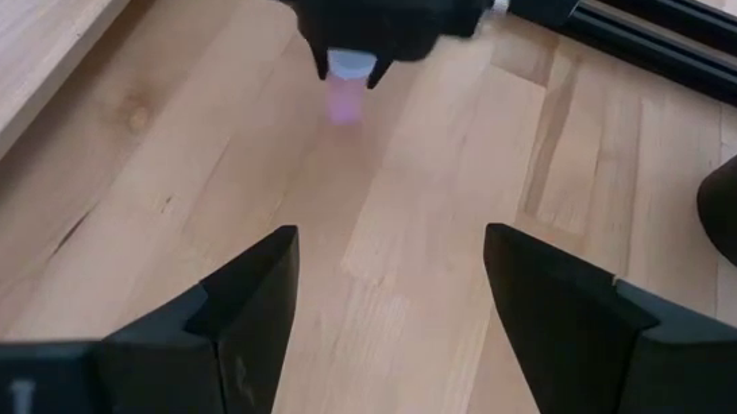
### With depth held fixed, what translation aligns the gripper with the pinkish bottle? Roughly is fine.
left by 0.02 m / up by 0.03 m

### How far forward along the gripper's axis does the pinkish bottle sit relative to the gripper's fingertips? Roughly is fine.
0.14 m

